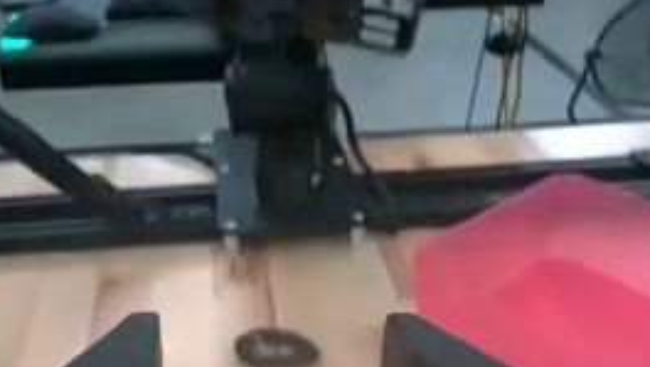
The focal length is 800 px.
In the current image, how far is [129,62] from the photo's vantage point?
0.982 metres

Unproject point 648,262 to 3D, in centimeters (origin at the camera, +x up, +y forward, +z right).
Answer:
(-5.9, 63.1, 23.5)

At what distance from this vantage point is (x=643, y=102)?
2.829 metres

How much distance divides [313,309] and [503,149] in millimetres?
325

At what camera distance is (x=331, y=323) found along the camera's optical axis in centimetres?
58.4

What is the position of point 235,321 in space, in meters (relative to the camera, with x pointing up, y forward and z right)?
(-0.102, 0.584, -0.068)

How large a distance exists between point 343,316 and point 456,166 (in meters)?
0.258

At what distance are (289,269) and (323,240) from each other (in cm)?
5.4

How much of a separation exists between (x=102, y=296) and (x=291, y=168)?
0.188 meters

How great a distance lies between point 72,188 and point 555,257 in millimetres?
394

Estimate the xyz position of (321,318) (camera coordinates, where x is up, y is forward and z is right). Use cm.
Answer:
(-9.9, 59.0, -0.5)

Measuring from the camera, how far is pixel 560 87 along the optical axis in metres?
3.214

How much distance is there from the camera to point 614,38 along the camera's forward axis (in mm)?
2827

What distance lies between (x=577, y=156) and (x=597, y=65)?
2.146m

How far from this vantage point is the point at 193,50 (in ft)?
3.221

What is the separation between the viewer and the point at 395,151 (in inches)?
32.79

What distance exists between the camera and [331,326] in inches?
22.88

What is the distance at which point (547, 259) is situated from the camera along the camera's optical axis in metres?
0.663
